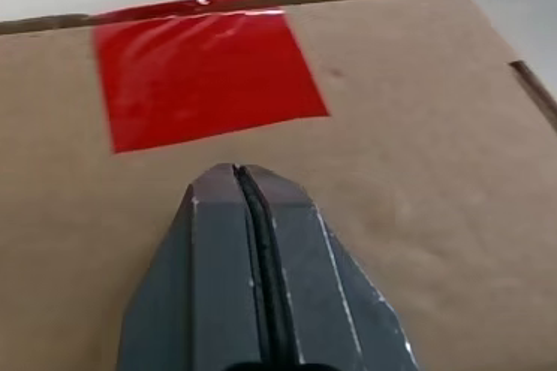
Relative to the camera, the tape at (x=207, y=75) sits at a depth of 4.7 in.
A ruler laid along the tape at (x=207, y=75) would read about 1.7 in.
